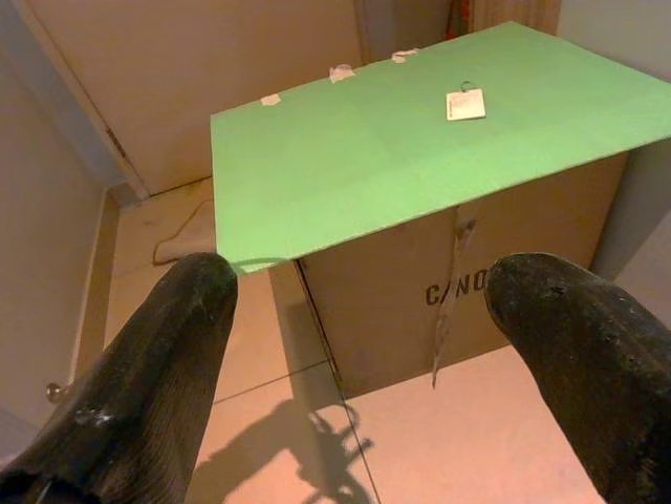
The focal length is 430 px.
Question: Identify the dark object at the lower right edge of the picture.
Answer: a black gripper finger

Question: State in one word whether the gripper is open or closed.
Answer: Open

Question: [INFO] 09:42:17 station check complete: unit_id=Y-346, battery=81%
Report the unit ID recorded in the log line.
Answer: Y-346

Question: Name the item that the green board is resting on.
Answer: a cardboard box

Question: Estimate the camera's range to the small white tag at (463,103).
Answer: 0.605 meters.

